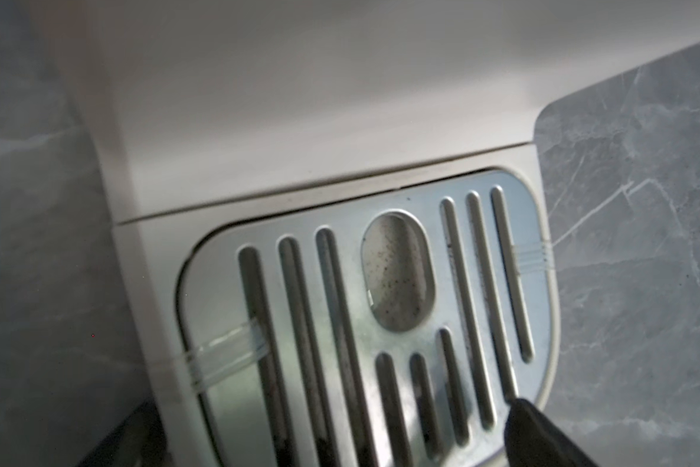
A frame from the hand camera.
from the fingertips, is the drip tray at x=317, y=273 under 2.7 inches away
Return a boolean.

true

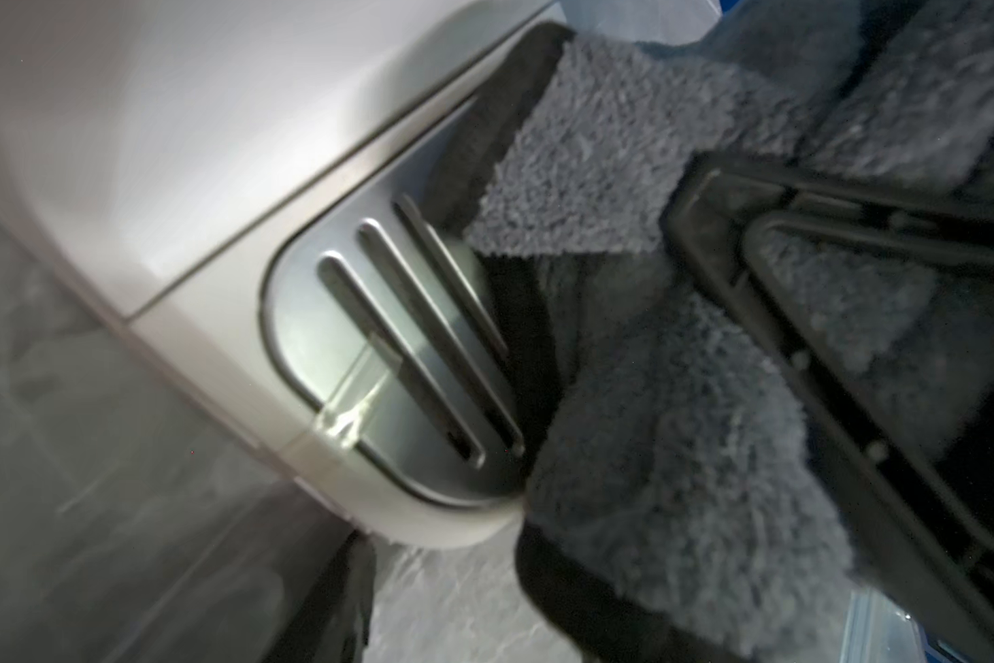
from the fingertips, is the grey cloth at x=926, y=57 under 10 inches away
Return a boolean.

true

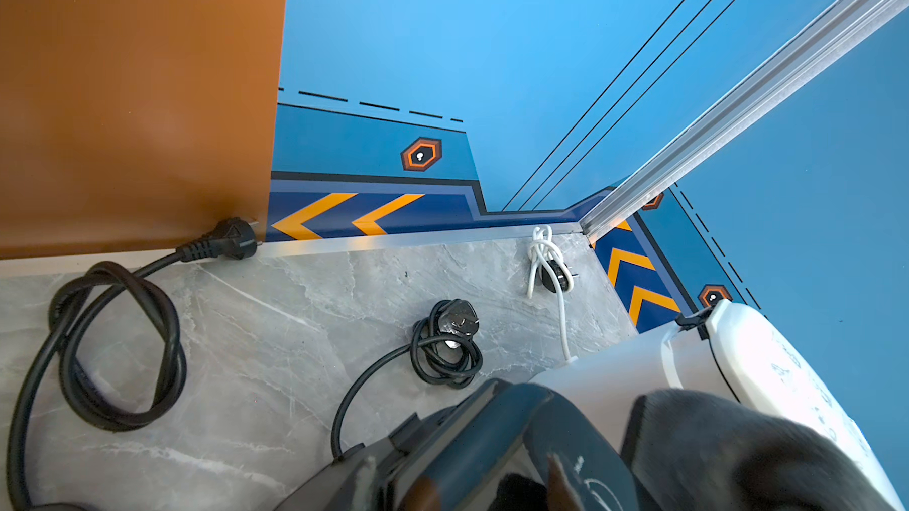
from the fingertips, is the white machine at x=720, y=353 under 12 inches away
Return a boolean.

true

